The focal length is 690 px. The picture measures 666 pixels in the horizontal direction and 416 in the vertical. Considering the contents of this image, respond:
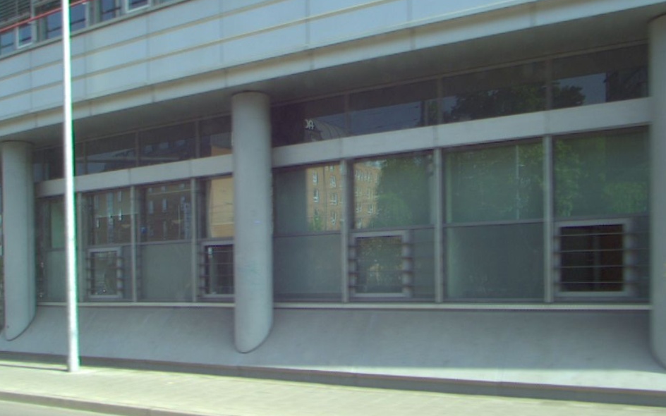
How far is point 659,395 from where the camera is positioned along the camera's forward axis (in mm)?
7883

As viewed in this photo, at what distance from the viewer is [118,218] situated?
16.6 m

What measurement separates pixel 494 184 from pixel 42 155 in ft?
31.8

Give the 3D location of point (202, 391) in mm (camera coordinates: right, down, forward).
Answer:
(-1805, 2418, 9221)

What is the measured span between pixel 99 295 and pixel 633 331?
1167cm

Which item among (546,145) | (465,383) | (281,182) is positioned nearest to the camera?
(465,383)

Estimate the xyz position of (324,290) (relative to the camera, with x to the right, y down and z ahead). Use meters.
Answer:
(-0.15, 1.28, 11.13)

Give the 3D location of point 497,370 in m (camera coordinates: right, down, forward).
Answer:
(2.08, 1.98, 8.77)

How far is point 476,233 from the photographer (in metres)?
10.0

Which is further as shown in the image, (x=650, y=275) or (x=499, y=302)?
(x=499, y=302)

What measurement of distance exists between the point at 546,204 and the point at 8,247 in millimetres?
10452

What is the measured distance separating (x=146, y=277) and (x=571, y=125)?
25.8 ft

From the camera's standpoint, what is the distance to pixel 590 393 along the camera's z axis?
8.22 meters

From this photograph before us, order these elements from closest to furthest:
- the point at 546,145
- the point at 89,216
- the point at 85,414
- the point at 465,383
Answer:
the point at 85,414
the point at 465,383
the point at 546,145
the point at 89,216

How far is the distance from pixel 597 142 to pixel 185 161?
6.93 metres

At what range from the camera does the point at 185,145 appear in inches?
499

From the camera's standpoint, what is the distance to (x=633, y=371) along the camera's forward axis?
26.8 feet

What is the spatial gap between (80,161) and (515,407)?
994 centimetres

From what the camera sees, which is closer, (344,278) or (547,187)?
(547,187)

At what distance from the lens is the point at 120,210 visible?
13.8 meters

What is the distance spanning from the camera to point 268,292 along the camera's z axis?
10.8 m

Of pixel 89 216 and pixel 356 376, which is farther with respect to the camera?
pixel 89 216

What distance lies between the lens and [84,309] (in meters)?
13.4
